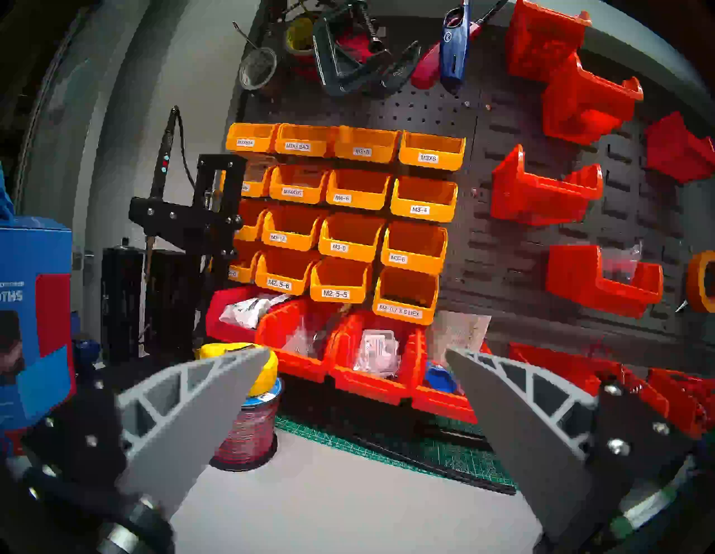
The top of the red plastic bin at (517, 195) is 0.402 meters above the table.
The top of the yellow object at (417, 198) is 0.375 meters above the table.
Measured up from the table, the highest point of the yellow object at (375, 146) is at 0.447 meters.
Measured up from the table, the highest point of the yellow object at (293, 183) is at 0.372 meters.
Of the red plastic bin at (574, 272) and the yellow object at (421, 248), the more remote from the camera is the yellow object.
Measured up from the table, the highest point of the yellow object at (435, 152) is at 0.454 meters.
